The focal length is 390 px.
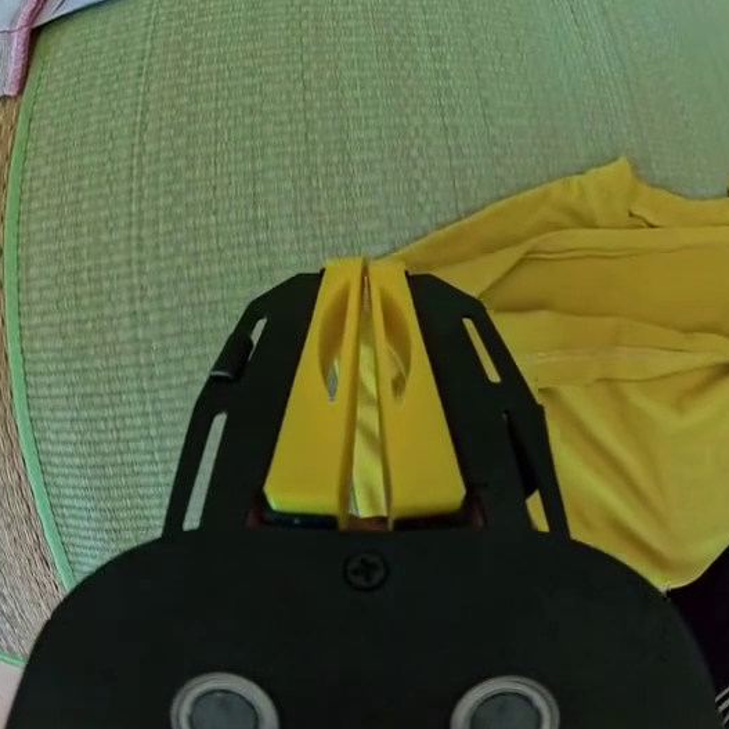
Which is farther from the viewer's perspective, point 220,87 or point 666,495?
point 666,495

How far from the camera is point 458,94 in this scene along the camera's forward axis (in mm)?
235

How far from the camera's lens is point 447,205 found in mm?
246

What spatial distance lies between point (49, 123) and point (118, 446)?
0.242m

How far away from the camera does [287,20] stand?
8.16 inches

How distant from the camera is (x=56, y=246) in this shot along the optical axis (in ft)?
0.689

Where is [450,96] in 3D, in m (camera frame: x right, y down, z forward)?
(0.065, -0.193, 0.235)

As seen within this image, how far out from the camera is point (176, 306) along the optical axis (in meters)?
0.230

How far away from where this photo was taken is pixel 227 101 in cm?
21.3

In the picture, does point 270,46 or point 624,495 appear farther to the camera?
point 624,495

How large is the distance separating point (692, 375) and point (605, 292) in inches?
5.62

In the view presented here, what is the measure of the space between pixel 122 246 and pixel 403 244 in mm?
188

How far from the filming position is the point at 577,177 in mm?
250

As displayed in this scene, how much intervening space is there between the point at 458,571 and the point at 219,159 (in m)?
0.256

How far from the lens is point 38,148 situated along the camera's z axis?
0.639 feet

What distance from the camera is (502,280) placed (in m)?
0.249

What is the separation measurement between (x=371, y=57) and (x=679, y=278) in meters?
0.321

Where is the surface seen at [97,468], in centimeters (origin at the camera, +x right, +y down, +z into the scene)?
(-18.7, 8.3, 23.9)

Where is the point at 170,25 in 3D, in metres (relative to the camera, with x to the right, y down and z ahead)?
(-0.151, -0.244, 0.194)

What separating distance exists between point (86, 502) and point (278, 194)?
264 millimetres

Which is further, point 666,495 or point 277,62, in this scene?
point 666,495
